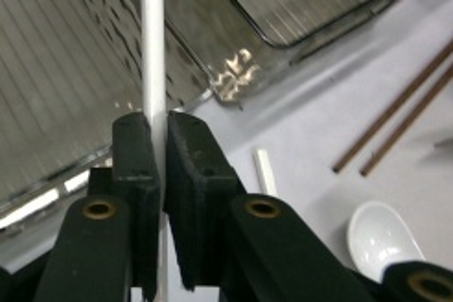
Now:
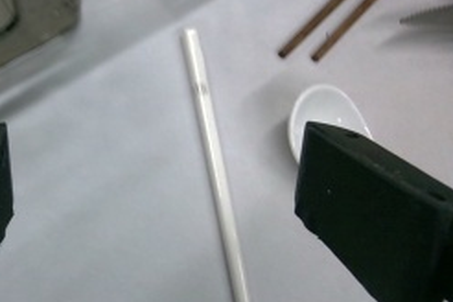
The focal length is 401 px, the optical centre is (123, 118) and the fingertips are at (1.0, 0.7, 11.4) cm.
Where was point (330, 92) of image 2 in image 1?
[382, 208]
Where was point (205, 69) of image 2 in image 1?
[274, 182]
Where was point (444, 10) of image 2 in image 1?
out of view
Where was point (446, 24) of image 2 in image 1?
out of view
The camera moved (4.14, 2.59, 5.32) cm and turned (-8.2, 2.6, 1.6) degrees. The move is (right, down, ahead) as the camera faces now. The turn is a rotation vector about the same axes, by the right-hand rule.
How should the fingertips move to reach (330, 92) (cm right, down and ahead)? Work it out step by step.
Match in image 1: (382, 208)
Lens distortion: small
With the camera's turn undone = (382, 208) rotated by (8.2, -2.6, -1.6) degrees = (354, 141)
Shift in y = 141 - 92 = 49 px
Pixels from centre = 141 - 118 = 23 px
Depth = (focal length * move down - pixels from centre * move ahead) / shift = (401 * 2.59 - 23 * 5.32) / 49 = (1038.59 - 122.36) / 49 = 916.23 / 49 = 18.7 cm
Right of the camera = (x - centre x) * depth / focal length = (330 - 123) * 18.7 / 401 = 9.7 cm
Down from the camera = (y - centre y) * depth / focal length = (92 - 118) * 18.7 / 401 = -1.2 cm
Offset = (right, down, depth) - fingertips = (9.7, -1.2, 18.7) - (1.0, 0.7, 11.4) = (8.7, -1.9, 7.3) cm
Between the fingers? no
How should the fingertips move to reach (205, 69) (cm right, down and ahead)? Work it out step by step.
Match in image 1: (274, 182)
Lens distortion: small
With the camera's turn undone = (274, 182) rotated by (8.2, -2.6, -1.6) degrees = (253, 120)
Shift in y = 120 - 69 = 51 px
Pixels from centre = 120 - 118 = 2 px
Depth = (focal length * move down - pixels from centre * move ahead) / shift = (401 * 2.59 - 2 * 5.32) / 51 = (1038.59 - 10.64) / 51 = 1027.95 / 51 = 20.2 cm
Right of the camera = (x - centre x) * depth / focal length = (205 - 123) * 20.2 / 401 = 4.1 cm
Down from the camera = (y - centre y) * depth / focal length = (69 - 118) * 20.2 / 401 = -2.5 cm
Offset = (right, down, depth) - fingertips = (4.1, -2.5, 20.2) - (1.0, 0.7, 11.4) = (3.1, -3.2, 8.8) cm
Between the fingers? no
